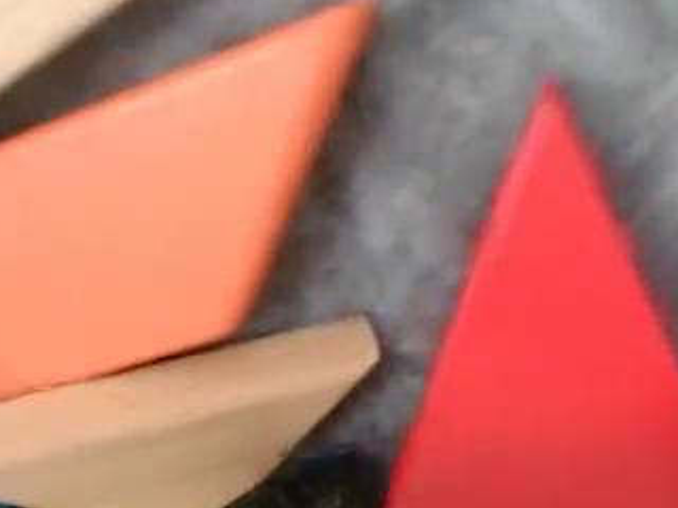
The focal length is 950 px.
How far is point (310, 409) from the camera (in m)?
0.10
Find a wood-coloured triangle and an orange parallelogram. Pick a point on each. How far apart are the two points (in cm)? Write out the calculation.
Wood-coloured triangle: pixel (138, 428), depth ≈ 10.0 cm
Orange parallelogram: pixel (106, 227), depth ≈ 9.2 cm
Gap in the image plane ≈ 2.0 cm
Depth gap = 10.0 - 9.2 = 0.8 cm
Straight-line distance = sqrt(gap in the image plane^2 + depth gap^2) = sqrt(2.0^2 + 0.8^2) = 2.2 cm
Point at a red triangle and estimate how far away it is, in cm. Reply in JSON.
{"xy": [573, 428], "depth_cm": 10.2}
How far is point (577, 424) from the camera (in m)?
0.10
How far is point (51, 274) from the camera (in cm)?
9.5
